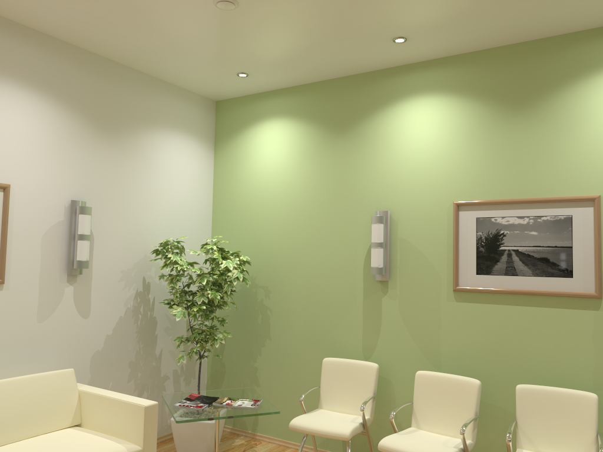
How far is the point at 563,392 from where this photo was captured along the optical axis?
3.45 metres

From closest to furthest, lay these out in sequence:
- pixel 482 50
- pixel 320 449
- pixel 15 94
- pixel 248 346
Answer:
1. pixel 15 94
2. pixel 482 50
3. pixel 320 449
4. pixel 248 346

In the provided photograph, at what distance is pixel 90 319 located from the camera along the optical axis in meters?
4.21

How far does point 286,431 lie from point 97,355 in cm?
180

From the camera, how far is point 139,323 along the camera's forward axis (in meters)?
4.63

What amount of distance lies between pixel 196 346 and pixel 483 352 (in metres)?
2.40

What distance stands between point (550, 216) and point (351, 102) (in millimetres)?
1920

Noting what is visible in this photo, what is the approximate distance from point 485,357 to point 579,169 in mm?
1500

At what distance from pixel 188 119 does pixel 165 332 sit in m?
2.08

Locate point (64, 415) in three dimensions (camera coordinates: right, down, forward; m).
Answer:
(-1.61, 1.29, 3.56)

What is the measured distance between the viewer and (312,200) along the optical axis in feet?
15.7

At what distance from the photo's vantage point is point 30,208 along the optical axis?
3.81 m

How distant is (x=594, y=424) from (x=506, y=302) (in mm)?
937

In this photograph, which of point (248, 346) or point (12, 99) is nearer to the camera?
point (12, 99)

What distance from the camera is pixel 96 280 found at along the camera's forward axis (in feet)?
14.0

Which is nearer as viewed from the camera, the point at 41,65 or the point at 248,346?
the point at 41,65

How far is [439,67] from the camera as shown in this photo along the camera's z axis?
4215mm

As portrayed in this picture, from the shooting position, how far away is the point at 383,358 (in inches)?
169

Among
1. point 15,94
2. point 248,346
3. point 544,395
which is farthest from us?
point 248,346

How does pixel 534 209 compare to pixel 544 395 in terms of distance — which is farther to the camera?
pixel 534 209

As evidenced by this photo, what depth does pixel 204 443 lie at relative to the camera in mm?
4425

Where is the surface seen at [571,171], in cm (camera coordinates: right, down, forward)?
(189, -38, 365)

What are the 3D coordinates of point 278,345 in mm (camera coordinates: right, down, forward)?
(-212, 1113, 4874)
